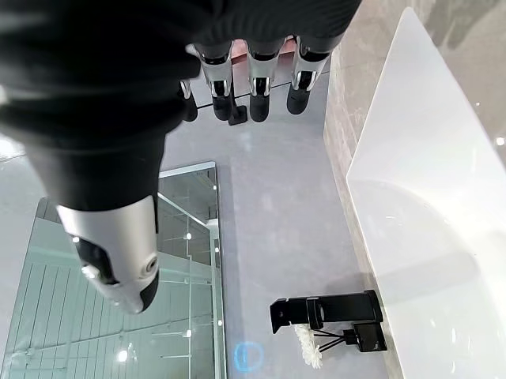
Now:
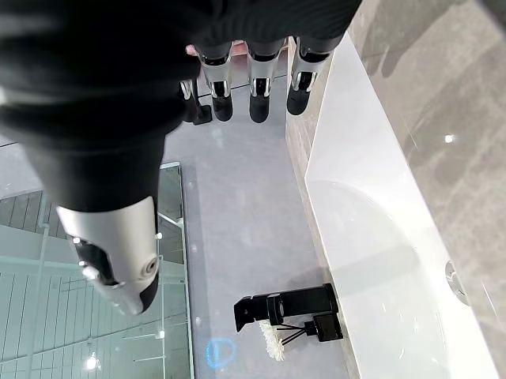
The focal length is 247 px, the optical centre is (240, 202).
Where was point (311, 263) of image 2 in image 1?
[351, 268]
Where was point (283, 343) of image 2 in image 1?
[320, 350]
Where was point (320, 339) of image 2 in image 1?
[361, 349]
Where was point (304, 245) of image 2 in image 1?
[343, 249]
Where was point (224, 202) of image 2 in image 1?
[257, 202]
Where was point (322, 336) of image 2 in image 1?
[362, 346]
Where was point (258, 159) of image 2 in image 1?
[294, 160]
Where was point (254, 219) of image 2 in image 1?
[288, 220]
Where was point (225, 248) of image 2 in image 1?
[258, 249]
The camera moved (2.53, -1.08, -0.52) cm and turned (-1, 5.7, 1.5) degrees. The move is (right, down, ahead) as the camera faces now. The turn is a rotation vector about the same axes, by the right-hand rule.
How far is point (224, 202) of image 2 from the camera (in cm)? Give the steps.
In image 1: (257, 202)
Lens distortion: small
Corrected for the turn = (257, 202) rotated by (1, -5.7, -1.5) degrees = (232, 198)
Shift in x = 232 - 224 = 8 px, too small to triangulate
Depth ≈ 69.1 cm
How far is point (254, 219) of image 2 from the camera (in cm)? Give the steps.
In image 1: (288, 220)
Lens distortion: small
Corrected for the turn = (288, 220) rotated by (1, -5.7, -1.5) degrees = (263, 215)
Shift in x = 263 - 254 = 9 px, too small to triangulate
Depth ≈ 65.2 cm
